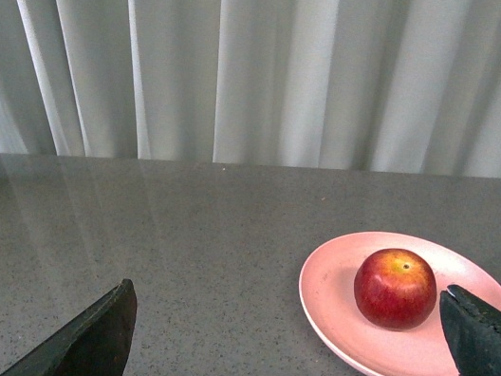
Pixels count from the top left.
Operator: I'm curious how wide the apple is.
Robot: I'd estimate 7.7 centimetres.
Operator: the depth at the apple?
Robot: I'd say 36.0 centimetres.
